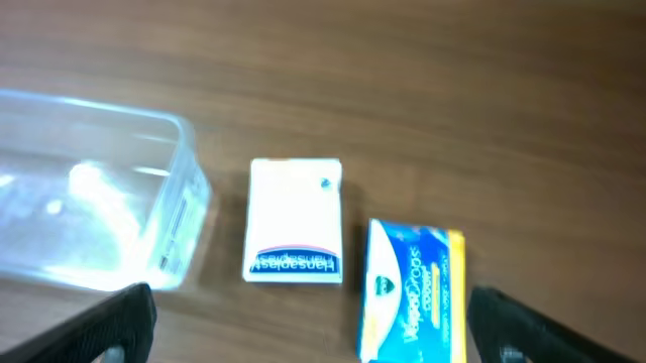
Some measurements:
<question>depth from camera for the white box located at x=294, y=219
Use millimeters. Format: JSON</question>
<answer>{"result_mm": 278}</answer>
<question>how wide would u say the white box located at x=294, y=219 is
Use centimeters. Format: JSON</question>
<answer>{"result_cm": 8}</answer>
